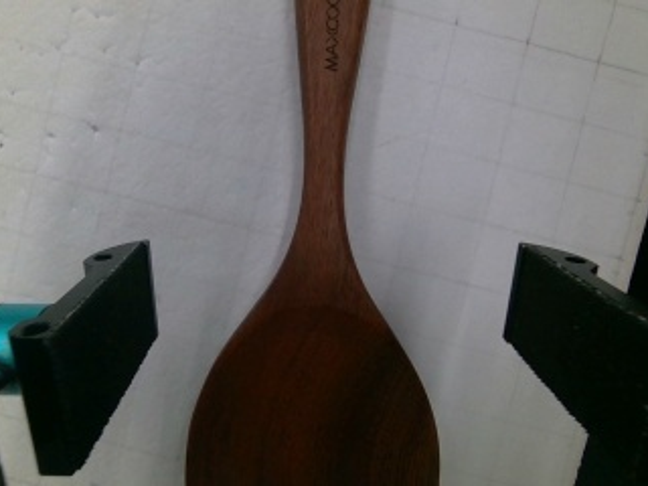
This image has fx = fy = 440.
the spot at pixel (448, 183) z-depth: 14.3 centimetres
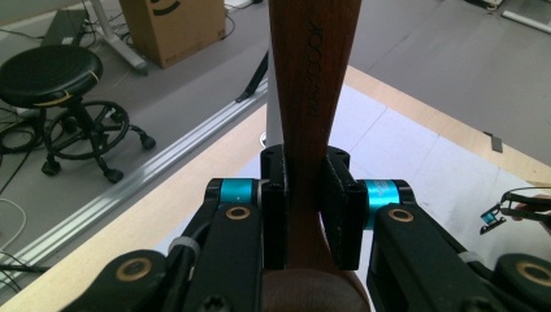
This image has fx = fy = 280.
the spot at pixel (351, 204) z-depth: 7.7 centimetres
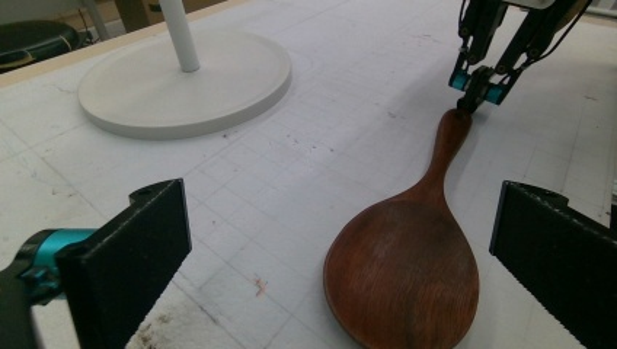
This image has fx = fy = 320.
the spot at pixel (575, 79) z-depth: 33.1 centimetres
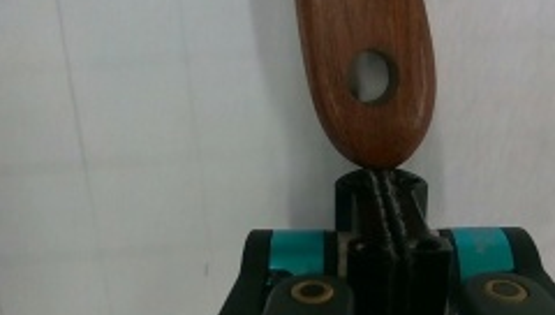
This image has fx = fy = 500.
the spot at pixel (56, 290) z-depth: 11.3 centimetres
